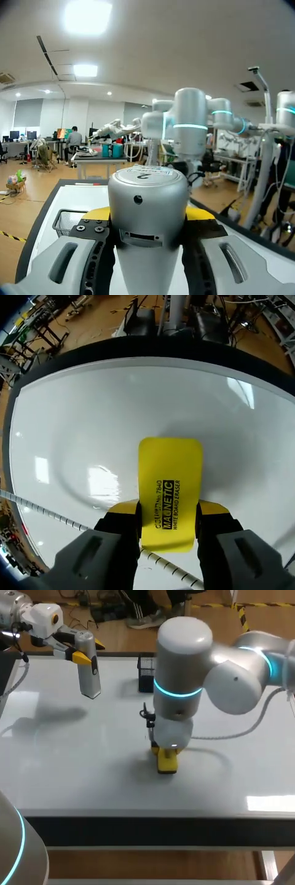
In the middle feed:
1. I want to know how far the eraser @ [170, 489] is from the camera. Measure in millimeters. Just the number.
87
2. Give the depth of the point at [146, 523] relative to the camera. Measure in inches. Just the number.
3.4
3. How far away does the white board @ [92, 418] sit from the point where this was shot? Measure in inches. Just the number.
6.0
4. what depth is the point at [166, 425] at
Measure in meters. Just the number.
0.139
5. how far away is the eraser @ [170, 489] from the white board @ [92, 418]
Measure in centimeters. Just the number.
12.4
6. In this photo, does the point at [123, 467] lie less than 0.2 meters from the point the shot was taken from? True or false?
True
